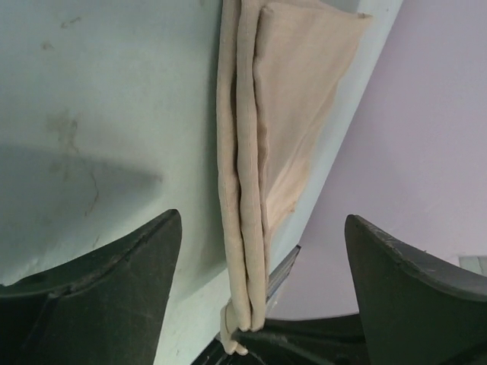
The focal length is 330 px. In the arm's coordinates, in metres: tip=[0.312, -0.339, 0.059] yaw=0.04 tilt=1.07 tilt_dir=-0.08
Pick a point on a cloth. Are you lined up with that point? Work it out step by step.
Cloth: at (288, 38)
Where the gripper would land if lowered straight down: (176, 180)
Offset right in the image ≈ 0.095 m
Offset up in the image ≈ 0.027 m
Image right, in the arm's axes = (cos(yaw), sin(yaw)) = (cos(0.04), sin(0.04)) = (0.999, 0.040)
Image up, in the arm's axes = (-sin(yaw), cos(yaw)) = (-0.040, 0.999)
Move = offset right · image right + offset up · image up = 0.095 · (0.999, 0.040) + 0.027 · (-0.040, 0.999) = (0.094, 0.031) m
Target = tip + move = (0.312, -0.339) + (0.094, 0.031) = (0.406, -0.308) m
Length of the move = √(0.094² + 0.031²) = 0.099 m
Lined up (within 0.02 m)? 0.099 ≥ 0.02, so no
